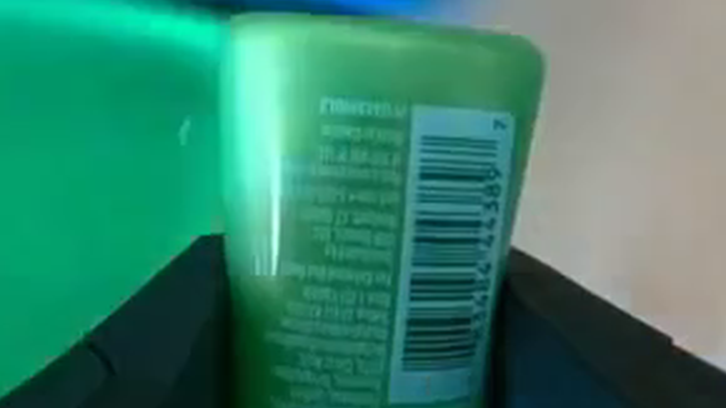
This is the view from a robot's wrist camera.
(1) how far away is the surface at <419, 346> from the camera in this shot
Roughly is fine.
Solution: 8 cm, roughly.
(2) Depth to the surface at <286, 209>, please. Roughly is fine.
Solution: Estimated at 8 cm.
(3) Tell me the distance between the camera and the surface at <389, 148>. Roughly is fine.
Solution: About 8 cm from the camera.
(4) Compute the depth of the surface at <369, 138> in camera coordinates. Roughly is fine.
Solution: It's 8 cm away.
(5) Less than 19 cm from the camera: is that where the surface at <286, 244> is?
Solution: Yes
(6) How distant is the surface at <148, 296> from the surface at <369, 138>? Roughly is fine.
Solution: Approximately 3 cm.
